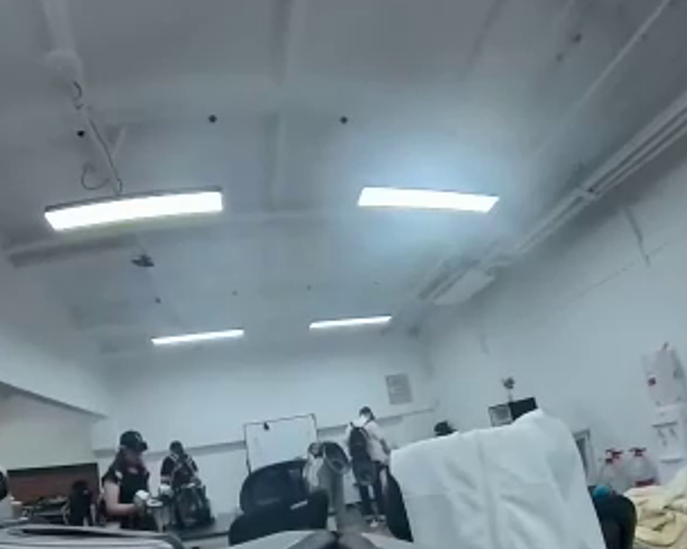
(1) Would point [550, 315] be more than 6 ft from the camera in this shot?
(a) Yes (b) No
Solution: (a) Yes
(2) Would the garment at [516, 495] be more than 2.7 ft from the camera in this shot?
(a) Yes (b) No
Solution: (b) No
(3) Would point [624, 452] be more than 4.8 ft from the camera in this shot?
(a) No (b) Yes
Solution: (b) Yes
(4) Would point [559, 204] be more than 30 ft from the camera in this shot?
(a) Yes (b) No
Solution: (b) No
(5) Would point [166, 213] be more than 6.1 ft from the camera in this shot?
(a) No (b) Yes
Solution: (b) Yes
